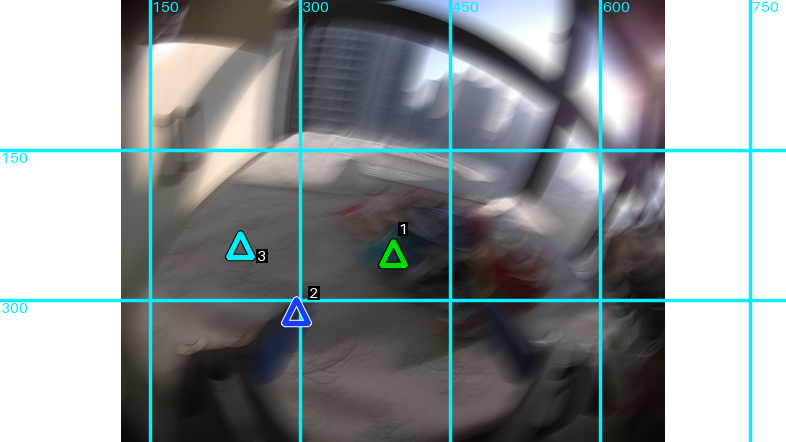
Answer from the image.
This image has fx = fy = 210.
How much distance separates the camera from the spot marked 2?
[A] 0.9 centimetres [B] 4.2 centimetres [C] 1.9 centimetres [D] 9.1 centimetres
[D]

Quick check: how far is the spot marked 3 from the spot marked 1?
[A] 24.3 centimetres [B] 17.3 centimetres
[B]

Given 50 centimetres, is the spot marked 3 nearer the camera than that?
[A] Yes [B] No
[A]

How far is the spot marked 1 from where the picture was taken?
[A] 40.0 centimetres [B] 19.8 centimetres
[B]

